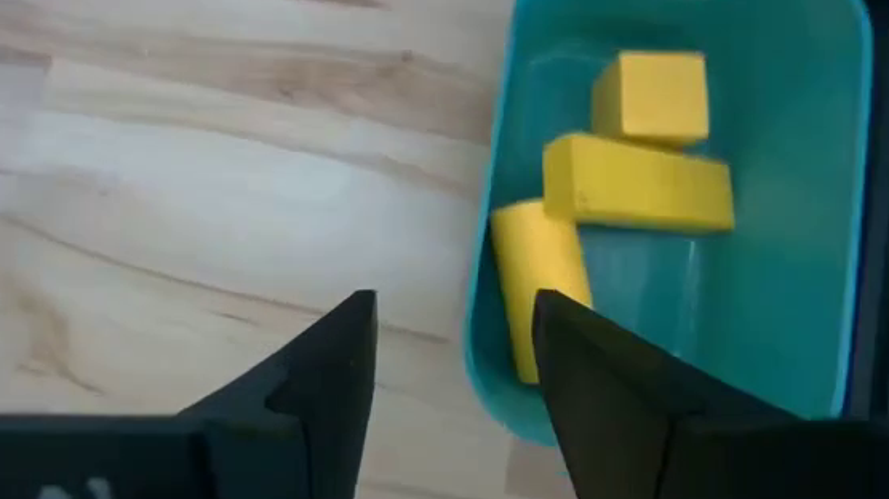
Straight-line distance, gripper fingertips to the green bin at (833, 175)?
13.2 cm
